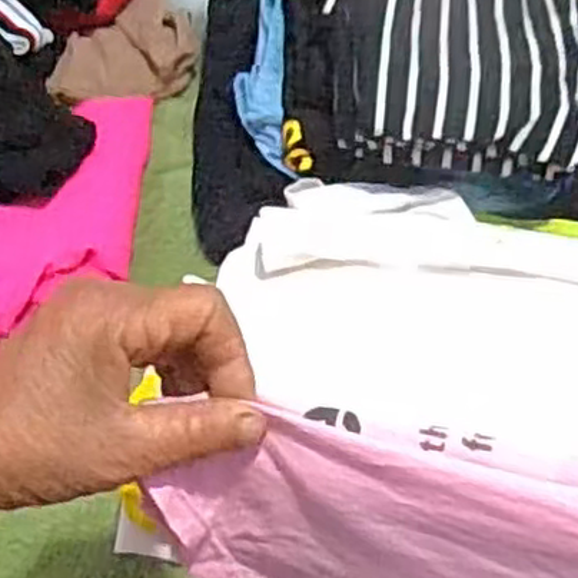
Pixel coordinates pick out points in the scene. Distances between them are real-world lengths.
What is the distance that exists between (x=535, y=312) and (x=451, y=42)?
0.572 feet

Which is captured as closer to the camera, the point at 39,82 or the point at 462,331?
the point at 462,331

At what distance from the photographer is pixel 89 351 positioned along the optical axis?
300mm

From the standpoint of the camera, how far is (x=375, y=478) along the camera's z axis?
320mm

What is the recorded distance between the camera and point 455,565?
33.4 cm

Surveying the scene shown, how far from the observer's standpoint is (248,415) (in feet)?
1.058

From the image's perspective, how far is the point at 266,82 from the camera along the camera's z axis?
682mm

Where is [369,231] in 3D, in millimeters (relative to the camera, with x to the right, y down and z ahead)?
(50, -37, 613)

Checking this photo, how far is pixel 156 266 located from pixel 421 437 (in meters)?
0.406

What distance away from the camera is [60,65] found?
804 millimetres

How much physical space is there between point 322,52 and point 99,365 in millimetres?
384

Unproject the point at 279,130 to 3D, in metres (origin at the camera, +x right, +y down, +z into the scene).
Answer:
(-0.008, -0.110, 0.662)

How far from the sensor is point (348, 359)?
1.926 ft

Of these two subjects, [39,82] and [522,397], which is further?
[39,82]

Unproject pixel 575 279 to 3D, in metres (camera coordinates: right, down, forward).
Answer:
(0.172, -0.006, 0.595)

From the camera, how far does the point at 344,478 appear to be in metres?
0.327

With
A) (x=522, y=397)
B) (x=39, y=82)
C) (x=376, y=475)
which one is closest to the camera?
(x=376, y=475)

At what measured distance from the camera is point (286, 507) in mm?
352

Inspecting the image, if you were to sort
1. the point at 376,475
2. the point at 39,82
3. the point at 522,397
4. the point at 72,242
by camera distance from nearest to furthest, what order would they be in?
the point at 376,475 < the point at 522,397 < the point at 72,242 < the point at 39,82

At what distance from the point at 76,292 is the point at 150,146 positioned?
0.481 metres

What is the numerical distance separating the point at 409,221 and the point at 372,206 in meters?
0.027

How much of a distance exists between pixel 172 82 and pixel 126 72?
5.5 cm

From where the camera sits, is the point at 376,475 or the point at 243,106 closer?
the point at 376,475
